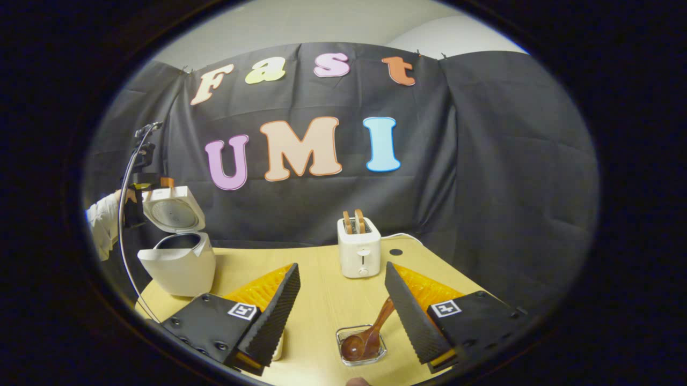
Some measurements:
**How far from the camera would you say point [430, 148] is? Reply in plain English.**
About 796 mm from the camera.

**Point [247, 104] vs point [240, 277]: how much deeper into the scene is the first? Reply in plain English.**
That's about 186 mm.

**how about point [451, 148], is it farther than 1700 mm from the camera
(yes/no)**
No

**Find the real distance, not the image one, between point [247, 104] and point [430, 148]. Reply in plain English.**
Around 985 mm.

**If I'm looking through this camera, how far away is point [440, 243]? Reply in plain English.**
Its depth is about 874 mm.

**If you stretched a string from point [240, 277] straight to point [451, 148], how long would it be? Reply in plain English.**
I get 1215 mm.

